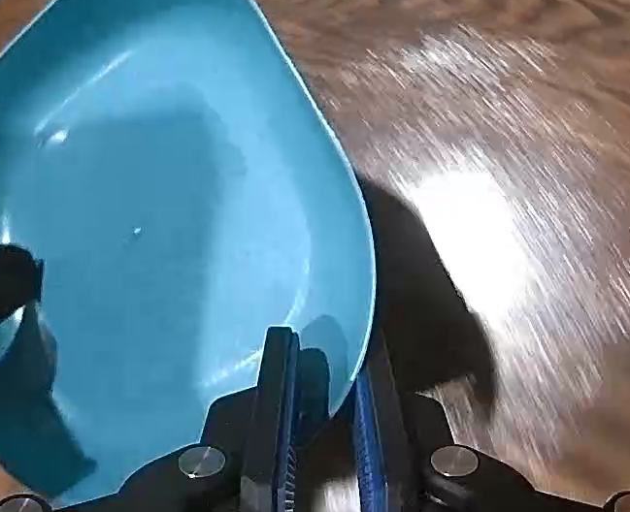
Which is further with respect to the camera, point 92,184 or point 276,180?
point 92,184

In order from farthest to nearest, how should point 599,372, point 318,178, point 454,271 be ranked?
point 454,271, point 599,372, point 318,178

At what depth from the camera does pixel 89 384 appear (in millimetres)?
155

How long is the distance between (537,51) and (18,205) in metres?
0.181

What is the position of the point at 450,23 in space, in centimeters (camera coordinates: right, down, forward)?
(5.0, -8.5, 20.5)

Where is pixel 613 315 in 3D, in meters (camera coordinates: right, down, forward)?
(0.086, 0.019, 0.158)

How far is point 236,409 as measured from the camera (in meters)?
0.096

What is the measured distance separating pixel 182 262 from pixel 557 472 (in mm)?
120

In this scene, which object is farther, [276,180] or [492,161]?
[492,161]

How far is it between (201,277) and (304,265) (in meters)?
0.031

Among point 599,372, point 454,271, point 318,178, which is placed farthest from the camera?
point 454,271

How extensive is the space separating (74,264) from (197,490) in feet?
0.356

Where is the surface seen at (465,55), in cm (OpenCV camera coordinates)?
(5.3, -7.0, 19.9)

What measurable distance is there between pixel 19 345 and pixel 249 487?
0.369ft

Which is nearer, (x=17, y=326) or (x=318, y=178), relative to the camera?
(x=318, y=178)

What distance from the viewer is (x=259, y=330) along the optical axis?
141mm

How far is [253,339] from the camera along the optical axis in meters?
0.141

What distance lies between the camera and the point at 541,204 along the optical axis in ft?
0.570

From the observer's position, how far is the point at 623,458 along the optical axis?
0.481ft

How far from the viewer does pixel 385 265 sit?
0.629 ft

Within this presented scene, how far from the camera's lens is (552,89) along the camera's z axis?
0.183 metres

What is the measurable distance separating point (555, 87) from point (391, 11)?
7.3 cm

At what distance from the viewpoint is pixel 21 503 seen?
69mm
